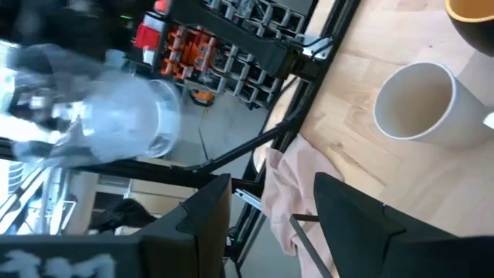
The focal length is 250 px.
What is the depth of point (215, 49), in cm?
213.1
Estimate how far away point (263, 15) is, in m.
2.003
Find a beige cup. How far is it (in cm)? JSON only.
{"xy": [429, 111], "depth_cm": 29.6}
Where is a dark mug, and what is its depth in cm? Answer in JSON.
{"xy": [471, 12], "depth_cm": 22.6}
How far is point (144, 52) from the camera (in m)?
2.105
